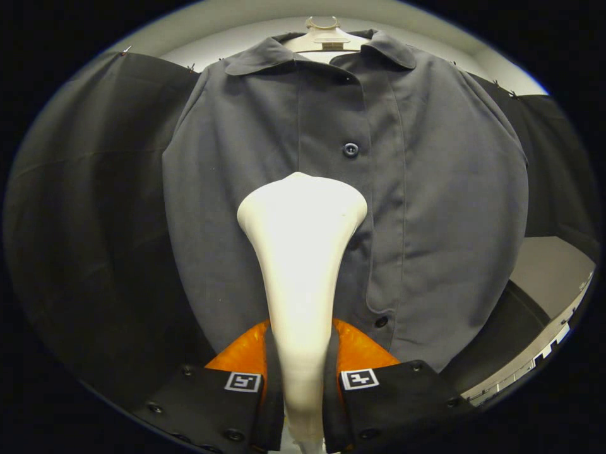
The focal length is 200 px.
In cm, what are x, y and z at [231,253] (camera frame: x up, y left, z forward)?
(-3.3, 7.7, 20.8)

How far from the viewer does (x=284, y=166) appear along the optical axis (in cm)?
19.0

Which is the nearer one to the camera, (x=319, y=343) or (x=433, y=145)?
(x=319, y=343)

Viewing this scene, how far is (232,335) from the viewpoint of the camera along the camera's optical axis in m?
0.22

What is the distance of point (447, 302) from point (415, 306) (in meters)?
0.05

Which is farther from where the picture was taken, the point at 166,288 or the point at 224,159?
the point at 166,288

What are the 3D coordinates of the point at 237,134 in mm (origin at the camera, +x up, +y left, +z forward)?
(115, 71, 190)

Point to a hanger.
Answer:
(323, 39)

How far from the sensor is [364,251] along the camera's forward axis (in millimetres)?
186

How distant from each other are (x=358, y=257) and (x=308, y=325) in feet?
0.33

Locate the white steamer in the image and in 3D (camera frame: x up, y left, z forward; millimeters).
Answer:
(301, 252), at (-18, 1, 124)

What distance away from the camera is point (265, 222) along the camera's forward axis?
134 mm

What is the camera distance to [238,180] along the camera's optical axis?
0.642ft

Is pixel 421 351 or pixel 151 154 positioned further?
pixel 151 154

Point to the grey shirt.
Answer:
(384, 202)

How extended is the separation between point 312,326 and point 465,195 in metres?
0.20

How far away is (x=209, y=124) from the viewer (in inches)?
7.61

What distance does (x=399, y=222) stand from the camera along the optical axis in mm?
178

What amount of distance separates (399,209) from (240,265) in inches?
6.88

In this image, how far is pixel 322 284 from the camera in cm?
12.0
